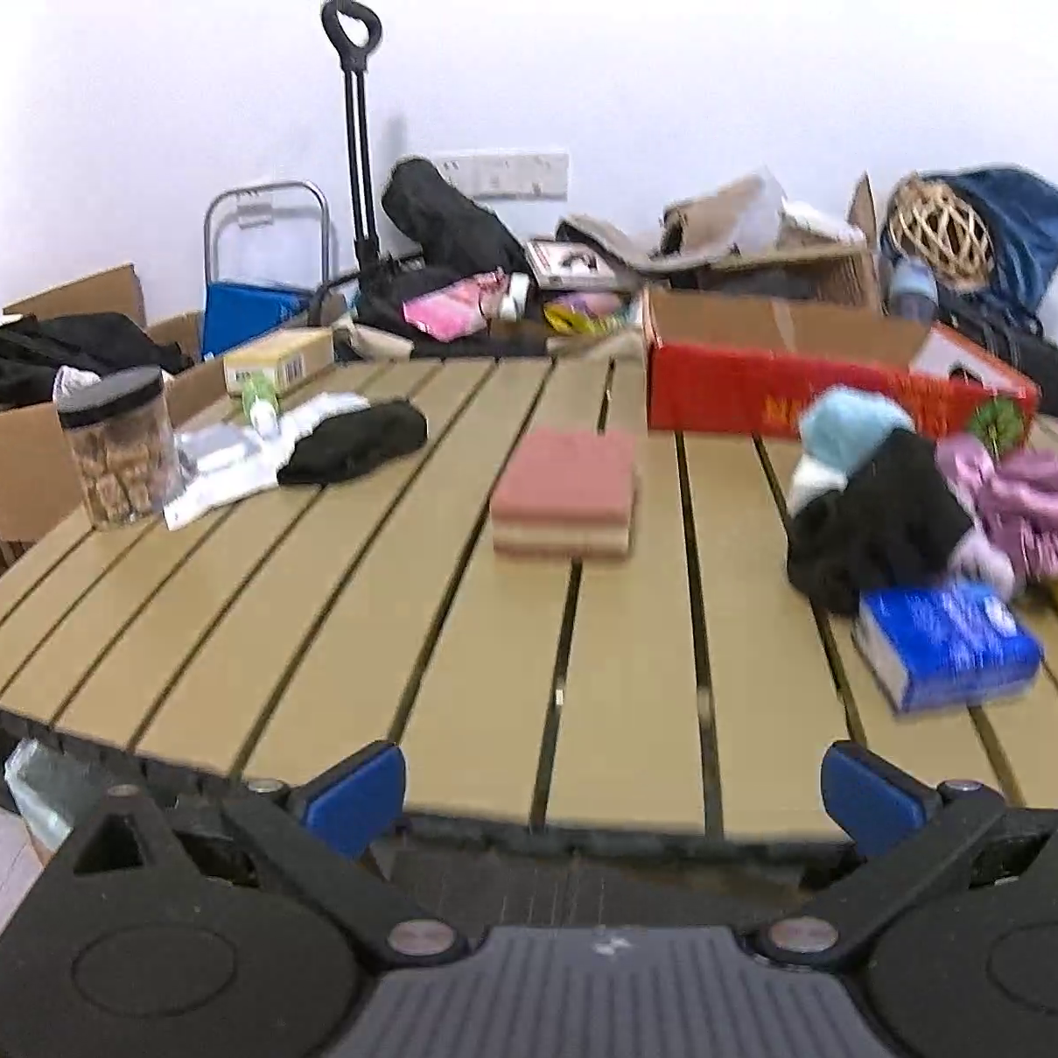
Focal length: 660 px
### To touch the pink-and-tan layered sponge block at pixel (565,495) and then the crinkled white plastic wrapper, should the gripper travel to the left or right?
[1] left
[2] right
1

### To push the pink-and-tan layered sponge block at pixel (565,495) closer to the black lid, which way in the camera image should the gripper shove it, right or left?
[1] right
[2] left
2

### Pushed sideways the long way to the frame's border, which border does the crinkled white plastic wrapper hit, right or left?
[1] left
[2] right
2

